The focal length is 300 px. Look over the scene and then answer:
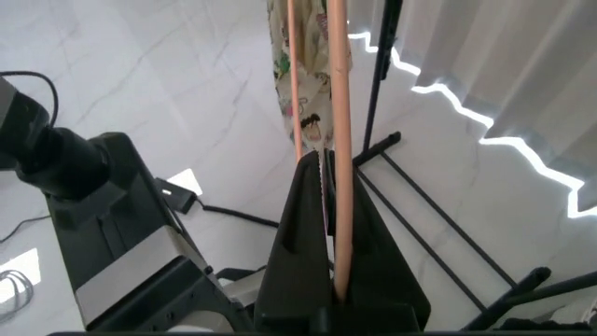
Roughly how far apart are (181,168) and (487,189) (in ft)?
4.29

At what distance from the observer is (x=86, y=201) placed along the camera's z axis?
43.4 centimetres

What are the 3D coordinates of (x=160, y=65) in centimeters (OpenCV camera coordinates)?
(-79.2, -59.6, 174.7)

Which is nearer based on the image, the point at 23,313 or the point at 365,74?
the point at 23,313

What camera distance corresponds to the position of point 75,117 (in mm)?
1603

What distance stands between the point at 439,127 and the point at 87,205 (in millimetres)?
1348

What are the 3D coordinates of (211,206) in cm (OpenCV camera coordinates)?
(-36.1, 16.3, 127.4)

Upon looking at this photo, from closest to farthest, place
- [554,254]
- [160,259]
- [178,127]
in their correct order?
[160,259]
[554,254]
[178,127]

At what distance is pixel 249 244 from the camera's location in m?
1.18

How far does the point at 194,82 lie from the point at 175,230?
1424mm

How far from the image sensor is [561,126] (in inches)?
41.78

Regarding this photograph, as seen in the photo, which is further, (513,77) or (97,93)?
(97,93)

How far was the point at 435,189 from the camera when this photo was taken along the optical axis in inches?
48.12

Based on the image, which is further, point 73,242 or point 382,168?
point 382,168

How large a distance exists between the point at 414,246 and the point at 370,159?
0.41 m

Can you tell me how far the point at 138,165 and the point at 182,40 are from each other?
166.7 cm

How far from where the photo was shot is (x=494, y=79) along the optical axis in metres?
1.18

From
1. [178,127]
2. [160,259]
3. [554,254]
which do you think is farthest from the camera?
[178,127]

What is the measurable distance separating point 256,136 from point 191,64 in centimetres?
67.8

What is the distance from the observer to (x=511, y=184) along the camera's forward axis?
1.19 metres

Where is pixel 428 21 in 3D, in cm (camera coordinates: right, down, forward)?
(56.5, -62.6, 128.2)

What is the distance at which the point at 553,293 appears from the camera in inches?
29.09

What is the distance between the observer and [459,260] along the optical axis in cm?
107.3
